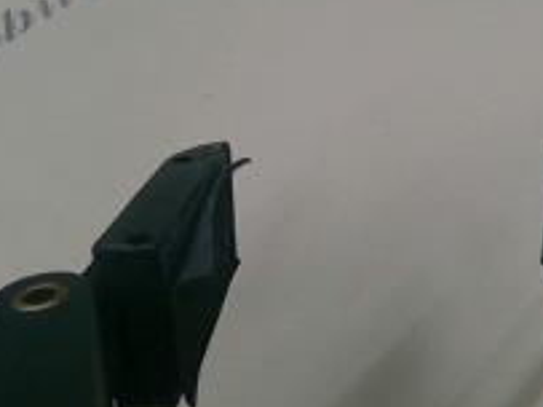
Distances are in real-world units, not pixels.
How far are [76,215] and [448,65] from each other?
124mm

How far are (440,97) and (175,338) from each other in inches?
5.13

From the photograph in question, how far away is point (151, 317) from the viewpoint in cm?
7.5

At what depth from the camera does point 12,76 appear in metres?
0.211

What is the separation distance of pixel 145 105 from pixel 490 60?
0.115 meters

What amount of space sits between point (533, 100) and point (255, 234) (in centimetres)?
9.5

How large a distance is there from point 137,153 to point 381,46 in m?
0.087

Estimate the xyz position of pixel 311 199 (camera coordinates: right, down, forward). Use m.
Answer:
(0.012, -0.001, 0.167)

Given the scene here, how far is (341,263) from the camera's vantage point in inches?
6.17

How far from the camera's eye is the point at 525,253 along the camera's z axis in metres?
0.149

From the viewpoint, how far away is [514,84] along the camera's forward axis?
6.89 inches

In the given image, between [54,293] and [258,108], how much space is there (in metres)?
0.123

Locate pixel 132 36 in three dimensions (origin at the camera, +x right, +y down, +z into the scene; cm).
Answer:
(-5.0, -6.1, 21.2)

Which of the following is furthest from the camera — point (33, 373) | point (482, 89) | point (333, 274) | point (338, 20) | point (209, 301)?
point (338, 20)

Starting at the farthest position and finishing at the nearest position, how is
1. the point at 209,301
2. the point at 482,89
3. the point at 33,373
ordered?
the point at 482,89 → the point at 209,301 → the point at 33,373

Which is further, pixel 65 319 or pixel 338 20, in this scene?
pixel 338 20

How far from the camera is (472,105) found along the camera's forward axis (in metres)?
0.174

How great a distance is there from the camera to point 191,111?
0.626ft

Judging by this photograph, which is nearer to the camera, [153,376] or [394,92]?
[153,376]

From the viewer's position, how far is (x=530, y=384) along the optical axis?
5.26 inches

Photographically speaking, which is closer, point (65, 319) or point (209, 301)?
point (65, 319)

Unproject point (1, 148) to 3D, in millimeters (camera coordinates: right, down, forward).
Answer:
(-86, -18, 196)

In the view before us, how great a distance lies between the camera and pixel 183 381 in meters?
0.079
